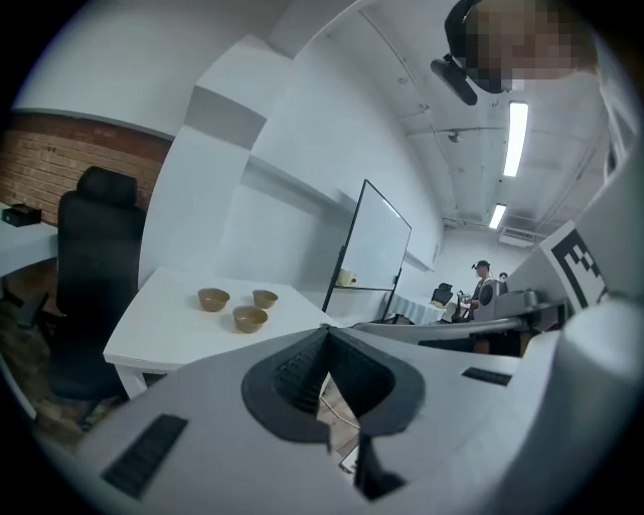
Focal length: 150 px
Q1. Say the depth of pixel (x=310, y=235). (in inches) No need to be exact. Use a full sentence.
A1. The distance between the lens and pixel (x=310, y=235) is 50 in.

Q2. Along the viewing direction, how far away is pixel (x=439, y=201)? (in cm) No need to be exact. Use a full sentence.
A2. Measured from the camera, pixel (x=439, y=201) is 318 cm away.

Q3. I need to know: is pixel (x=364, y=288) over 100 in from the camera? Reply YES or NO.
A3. NO

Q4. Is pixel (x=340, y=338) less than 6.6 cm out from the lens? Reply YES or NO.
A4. NO

